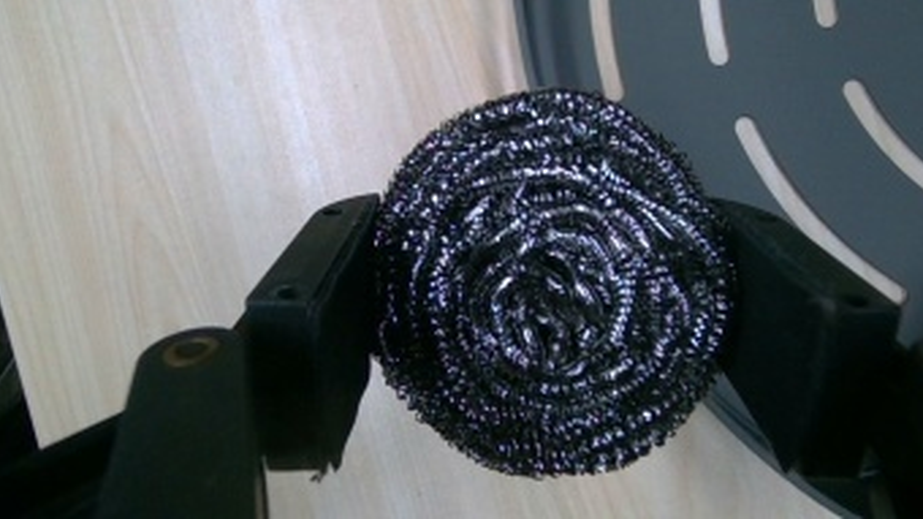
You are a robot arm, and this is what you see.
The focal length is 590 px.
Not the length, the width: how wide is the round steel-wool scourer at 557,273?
The round steel-wool scourer at 557,273 is roughly 49 mm across.
